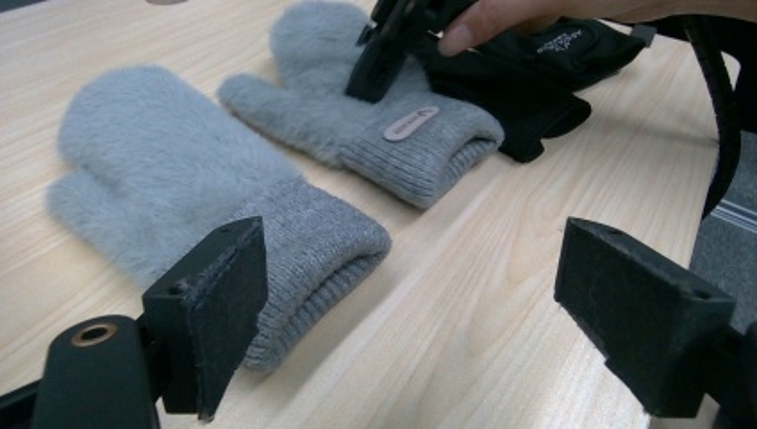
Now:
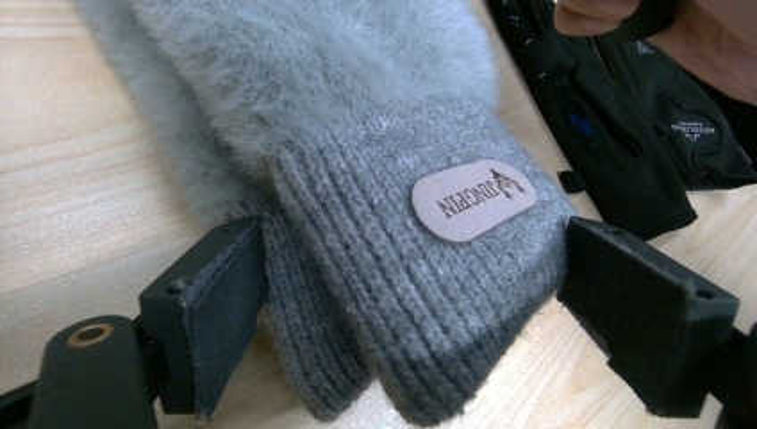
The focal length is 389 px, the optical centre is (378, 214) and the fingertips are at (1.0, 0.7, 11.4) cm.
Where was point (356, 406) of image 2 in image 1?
[312, 378]
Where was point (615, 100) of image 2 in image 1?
[477, 64]
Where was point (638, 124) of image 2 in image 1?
[502, 68]
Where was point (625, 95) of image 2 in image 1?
[487, 55]
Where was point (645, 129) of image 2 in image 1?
[511, 68]
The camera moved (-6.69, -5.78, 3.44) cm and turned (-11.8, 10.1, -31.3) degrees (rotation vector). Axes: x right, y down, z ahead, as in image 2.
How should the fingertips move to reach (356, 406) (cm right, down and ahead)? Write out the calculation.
Same point in image 1: (312, 378)
Lens distortion: small
Without the rotation = (312, 378) rotated by (11.8, -10.1, 31.3) degrees = (190, 225)
Shift in y = 225 - 406 = -181 px
Pixels from centre = 225 - 214 = 11 px
Depth = (focal length * move down - pixels from centre * move ahead) / shift = (389 * (-5.78) - 11 * 3.44) / (-181) = (-2248.42 - 37.84) / (-181) = -2286.26 / (-181) = 12.6 cm
Right of the camera = (x - centre x) * depth / focal length = (356 - 378) * 12.6 / 389 = -0.7 cm
Down from the camera = (y - centre y) * depth / focal length = (406 - 214) * 12.6 / 389 = 6.2 cm
Offset = (right, down, depth) - fingertips = (-0.7, 6.2, 12.6) - (1.0, 0.7, 11.4) = (-1.7, 5.5, 1.2) cm
Between the fingers? no
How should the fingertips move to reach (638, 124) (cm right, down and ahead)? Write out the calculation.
Same point in image 1: (502, 68)
Lens distortion: small
Without the rotation = (502, 68) rotated by (11.8, -10.1, 31.3) degrees = (519, 57)
Shift in x = 519 - 638 = -119 px
Pixels from centre = 519 - 378 = 141 px
Depth = (focal length * move right - pixels from centre * move ahead) / shift = (389 * (-6.69) - 141 * 3.44) / (-119) = (-2602.41 - 485.04) / (-119) = -3087.45 / (-119) = 25.9 cm
Right of the camera: about 17.5 cm
Down from the camera: about -6.1 cm
Offset = (right, down, depth) - fingertips = (17.5, -6.1, 25.9) - (1.0, 0.7, 11.4) = (16.5, -6.8, 14.5) cm
Between the fingers? no
